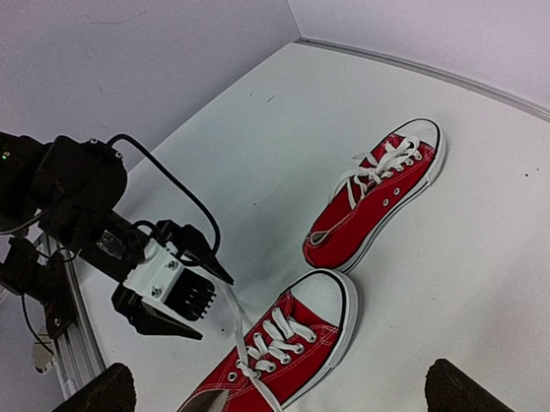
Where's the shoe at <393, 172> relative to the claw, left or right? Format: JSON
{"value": "right"}
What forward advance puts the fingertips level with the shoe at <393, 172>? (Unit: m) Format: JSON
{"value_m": 0.290}
